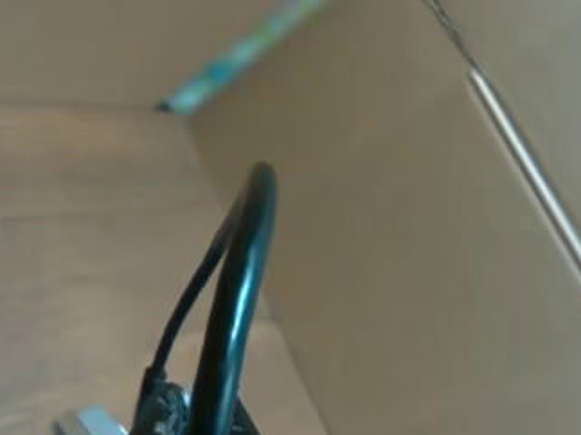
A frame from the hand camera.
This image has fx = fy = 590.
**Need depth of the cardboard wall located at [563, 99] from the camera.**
Around 745 mm

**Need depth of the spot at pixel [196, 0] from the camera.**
Around 746 mm

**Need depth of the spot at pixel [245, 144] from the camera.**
Around 967 mm

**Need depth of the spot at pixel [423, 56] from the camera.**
Around 817 mm

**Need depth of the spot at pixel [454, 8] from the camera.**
Around 795 mm

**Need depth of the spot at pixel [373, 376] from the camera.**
Around 891 mm

